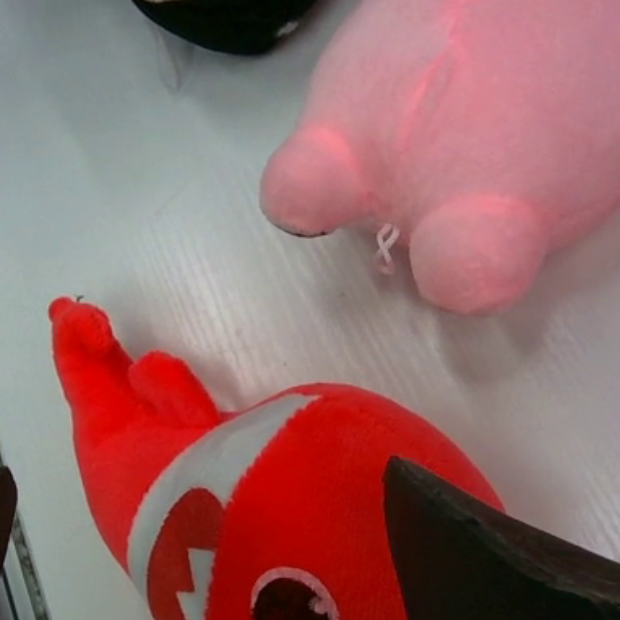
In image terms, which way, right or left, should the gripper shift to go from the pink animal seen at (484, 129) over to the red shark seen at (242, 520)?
left
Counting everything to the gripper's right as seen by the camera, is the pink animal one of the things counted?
yes
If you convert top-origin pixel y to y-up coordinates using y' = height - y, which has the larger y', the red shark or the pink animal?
the pink animal
